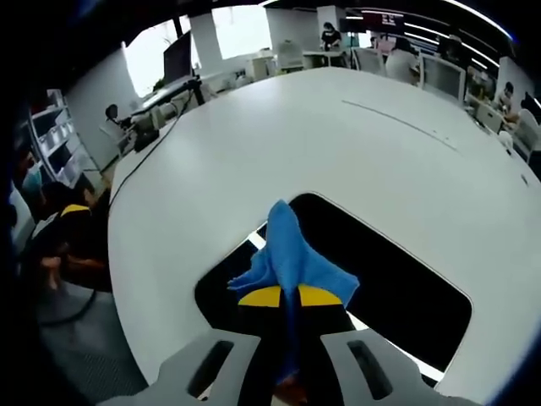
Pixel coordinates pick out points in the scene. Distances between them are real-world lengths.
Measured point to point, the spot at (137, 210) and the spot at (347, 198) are 31.0 cm apart.
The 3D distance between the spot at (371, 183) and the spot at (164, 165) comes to 35.7 cm.
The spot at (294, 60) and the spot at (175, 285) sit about 370.4 cm from each other.
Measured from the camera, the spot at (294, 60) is 250.8 cm away.
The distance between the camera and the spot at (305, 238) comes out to 15.3 cm.
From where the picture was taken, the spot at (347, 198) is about 18.0 cm away.
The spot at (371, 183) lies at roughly 18.9 cm from the camera.
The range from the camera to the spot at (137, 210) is 22.5 cm.
